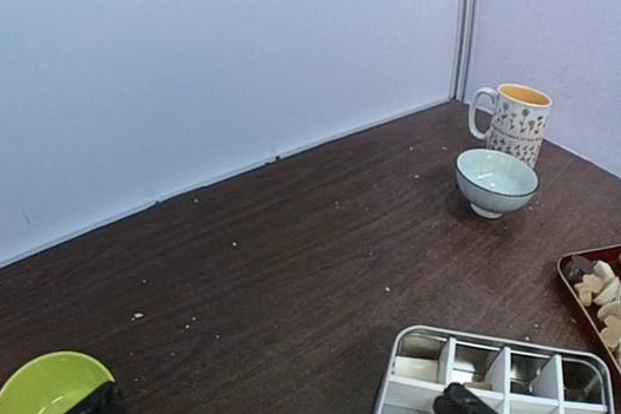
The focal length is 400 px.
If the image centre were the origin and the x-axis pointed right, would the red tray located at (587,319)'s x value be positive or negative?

positive

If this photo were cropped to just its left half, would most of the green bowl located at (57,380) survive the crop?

yes

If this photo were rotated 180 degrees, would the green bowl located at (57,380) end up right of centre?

yes

